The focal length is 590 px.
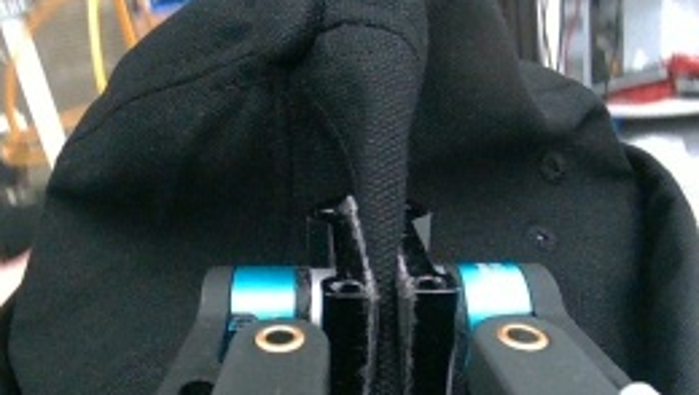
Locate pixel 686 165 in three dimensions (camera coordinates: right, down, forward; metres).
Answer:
(1.313, -0.123, 2.392)

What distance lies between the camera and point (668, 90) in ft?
9.087

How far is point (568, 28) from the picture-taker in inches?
113.75

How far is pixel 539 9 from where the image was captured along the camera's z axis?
1.410 meters

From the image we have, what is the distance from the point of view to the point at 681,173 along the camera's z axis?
7.646 ft

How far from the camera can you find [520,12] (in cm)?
140.3

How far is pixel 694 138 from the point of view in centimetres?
267.1

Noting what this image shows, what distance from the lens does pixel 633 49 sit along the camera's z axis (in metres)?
2.932

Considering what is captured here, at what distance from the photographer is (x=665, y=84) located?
2.804 metres

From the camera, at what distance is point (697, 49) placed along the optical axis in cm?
292.0
